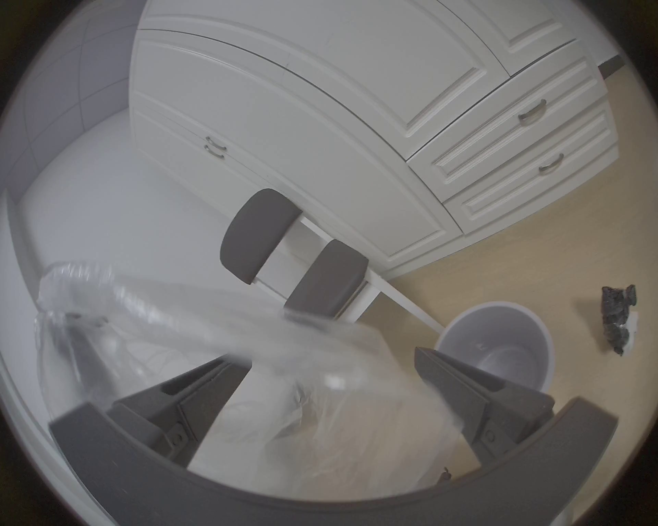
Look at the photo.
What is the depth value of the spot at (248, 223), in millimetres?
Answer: 654 mm
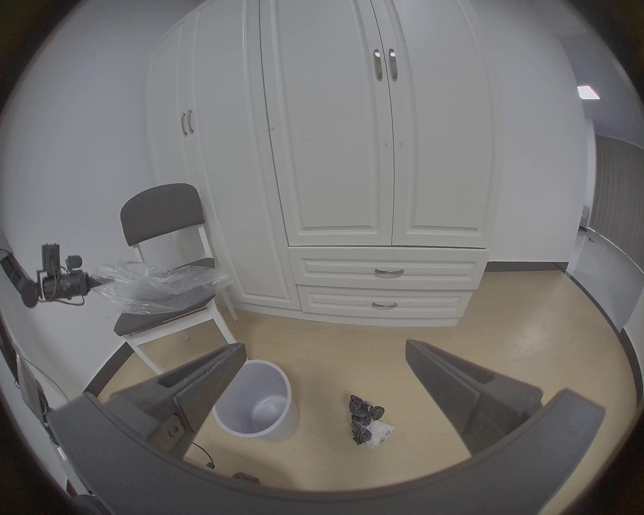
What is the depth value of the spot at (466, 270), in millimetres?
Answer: 554 mm
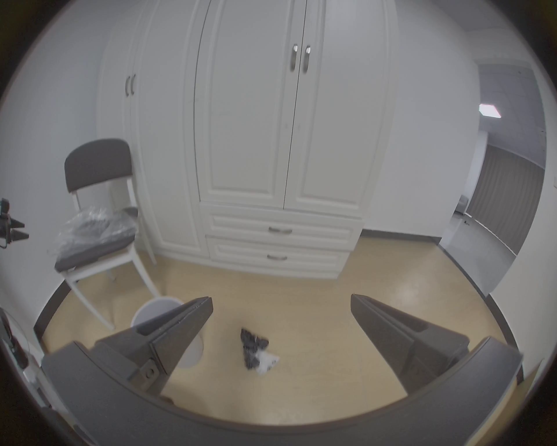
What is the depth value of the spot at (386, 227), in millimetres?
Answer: 1322 mm
